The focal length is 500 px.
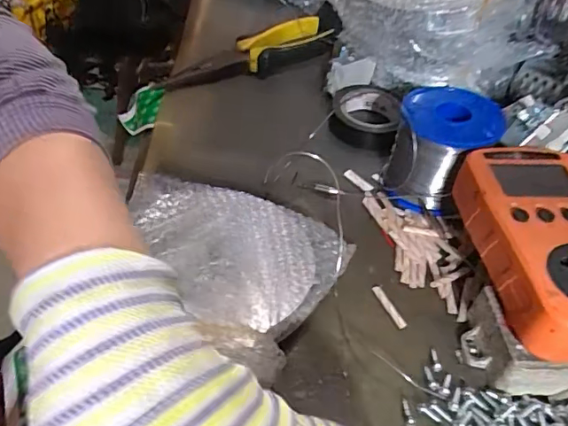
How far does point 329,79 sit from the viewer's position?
0.44 metres

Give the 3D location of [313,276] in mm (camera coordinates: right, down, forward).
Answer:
(16, 37, 288)

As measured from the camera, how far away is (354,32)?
1.396 ft

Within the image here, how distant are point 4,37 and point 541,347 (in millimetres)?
299

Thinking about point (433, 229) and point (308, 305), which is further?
point (433, 229)

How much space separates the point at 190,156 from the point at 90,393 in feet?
0.89

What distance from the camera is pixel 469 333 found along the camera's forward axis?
0.29 m

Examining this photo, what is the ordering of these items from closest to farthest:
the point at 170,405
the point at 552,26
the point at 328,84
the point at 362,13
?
the point at 170,405 < the point at 552,26 < the point at 362,13 < the point at 328,84

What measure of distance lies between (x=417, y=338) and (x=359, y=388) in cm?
4.9

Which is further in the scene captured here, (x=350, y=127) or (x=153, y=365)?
(x=350, y=127)

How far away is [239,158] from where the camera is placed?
0.38 m

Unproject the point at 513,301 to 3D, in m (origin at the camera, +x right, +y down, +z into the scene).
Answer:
(0.114, 0.045, 0.255)

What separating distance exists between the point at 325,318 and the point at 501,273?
9.8 cm

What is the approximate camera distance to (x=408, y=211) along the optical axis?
1.168ft

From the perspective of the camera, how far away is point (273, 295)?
27.3 cm

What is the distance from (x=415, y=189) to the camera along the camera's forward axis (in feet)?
1.14

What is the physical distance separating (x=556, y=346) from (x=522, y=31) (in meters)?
0.24

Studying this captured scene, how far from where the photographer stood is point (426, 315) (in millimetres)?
303

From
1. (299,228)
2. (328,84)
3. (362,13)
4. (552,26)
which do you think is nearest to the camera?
(299,228)

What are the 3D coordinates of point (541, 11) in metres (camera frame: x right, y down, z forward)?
(0.176, -0.137, 0.358)

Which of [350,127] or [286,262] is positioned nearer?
[286,262]

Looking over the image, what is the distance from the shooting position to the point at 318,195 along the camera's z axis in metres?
0.37

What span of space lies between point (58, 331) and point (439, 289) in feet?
0.77
